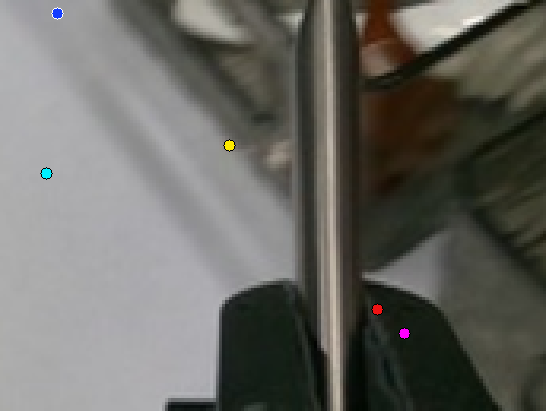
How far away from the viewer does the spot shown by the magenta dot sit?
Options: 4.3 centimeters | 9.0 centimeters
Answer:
9.0 centimeters
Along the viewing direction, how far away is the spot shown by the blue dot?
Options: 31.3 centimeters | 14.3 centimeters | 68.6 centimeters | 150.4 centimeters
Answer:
31.3 centimeters
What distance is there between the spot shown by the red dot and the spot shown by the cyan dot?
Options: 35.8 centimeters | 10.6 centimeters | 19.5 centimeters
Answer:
19.5 centimeters
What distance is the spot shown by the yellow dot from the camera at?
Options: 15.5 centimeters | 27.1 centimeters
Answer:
27.1 centimeters
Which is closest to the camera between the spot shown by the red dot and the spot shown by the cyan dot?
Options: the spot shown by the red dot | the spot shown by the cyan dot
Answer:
the spot shown by the red dot
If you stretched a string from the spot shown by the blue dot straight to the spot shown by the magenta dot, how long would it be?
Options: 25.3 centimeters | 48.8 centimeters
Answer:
25.3 centimeters
